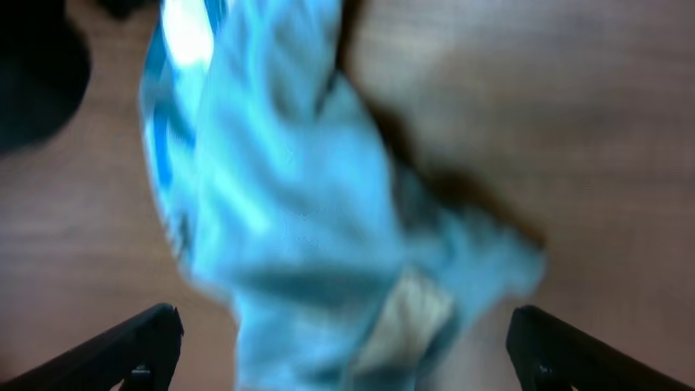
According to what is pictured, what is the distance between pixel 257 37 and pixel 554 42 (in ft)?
0.364

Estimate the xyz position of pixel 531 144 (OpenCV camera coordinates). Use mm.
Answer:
(77, -20, 144)

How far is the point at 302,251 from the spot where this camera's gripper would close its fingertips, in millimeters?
52

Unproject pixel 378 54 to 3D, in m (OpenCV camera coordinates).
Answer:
(0.015, -0.059, 0.150)

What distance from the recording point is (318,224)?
141 mm

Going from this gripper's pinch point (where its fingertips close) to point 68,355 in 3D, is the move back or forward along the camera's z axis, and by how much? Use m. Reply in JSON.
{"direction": "back", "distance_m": 0.031}

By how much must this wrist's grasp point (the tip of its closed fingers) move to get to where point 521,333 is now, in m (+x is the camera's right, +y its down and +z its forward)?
(0.046, 0.001, -0.005)

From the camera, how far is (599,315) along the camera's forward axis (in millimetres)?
158

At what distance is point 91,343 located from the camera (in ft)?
0.223

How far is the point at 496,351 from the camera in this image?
0.179 m

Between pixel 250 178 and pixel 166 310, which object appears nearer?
pixel 166 310

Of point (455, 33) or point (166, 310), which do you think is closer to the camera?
point (166, 310)

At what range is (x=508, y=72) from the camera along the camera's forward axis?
13.8cm

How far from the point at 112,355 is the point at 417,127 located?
0.431 feet

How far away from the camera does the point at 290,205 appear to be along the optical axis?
0.456ft

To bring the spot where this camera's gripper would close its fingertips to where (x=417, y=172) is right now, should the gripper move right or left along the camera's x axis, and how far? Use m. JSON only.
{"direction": "right", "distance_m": 0.034}

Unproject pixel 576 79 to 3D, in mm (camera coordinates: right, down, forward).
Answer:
(87, -43, 132)

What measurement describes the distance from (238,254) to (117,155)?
130 mm

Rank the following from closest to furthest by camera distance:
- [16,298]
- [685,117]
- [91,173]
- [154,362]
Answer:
[154,362] → [685,117] → [91,173] → [16,298]

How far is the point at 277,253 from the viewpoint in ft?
0.467

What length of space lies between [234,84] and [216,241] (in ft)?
0.203

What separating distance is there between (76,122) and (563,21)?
261 mm

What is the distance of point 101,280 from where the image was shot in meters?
0.260

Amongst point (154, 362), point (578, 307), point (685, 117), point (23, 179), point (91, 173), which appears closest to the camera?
point (154, 362)

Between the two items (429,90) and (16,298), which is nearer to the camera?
(429,90)

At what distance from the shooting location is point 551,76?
13.4cm

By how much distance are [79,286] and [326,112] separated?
0.846 feet
